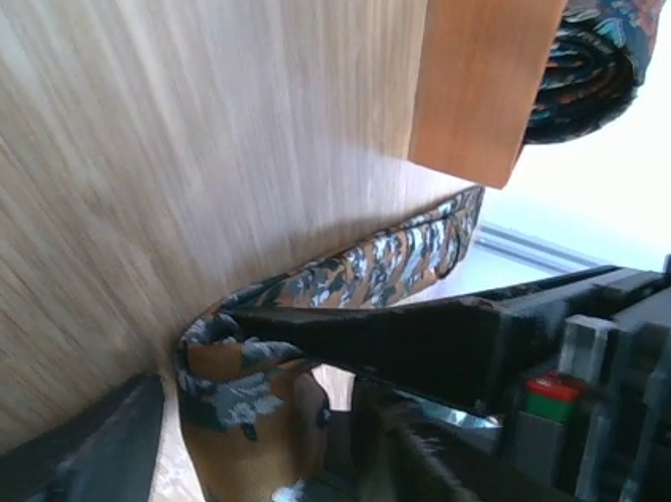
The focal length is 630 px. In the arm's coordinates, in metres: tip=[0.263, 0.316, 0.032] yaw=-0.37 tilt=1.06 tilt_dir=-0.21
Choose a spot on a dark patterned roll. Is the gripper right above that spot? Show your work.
Dark patterned roll: at (605, 38)
Going straight down, the gripper lands at: (248, 382)
Offset right in the picture: about 0.189 m
Offset up in the picture: about 0.033 m
Picture right, in the arm's axes = (cos(yaw), sin(yaw)) = (cos(-0.37), sin(-0.37)) = (0.932, -0.362)
Picture up, in the arm's axes = (-sin(yaw), cos(yaw)) = (0.362, 0.932)
Move = offset right * picture right + offset up * picture up = 0.189 * (0.932, -0.362) + 0.033 * (0.362, 0.932) = (0.188, -0.038) m
New position = tip + move = (0.263, 0.316) + (0.188, -0.038) = (0.451, 0.278) m
Length of the move = sqrt(0.188^2 + (-0.038)^2) = 0.192 m
Lined up (within 0.02 m)? 0.192 >= 0.02, so no
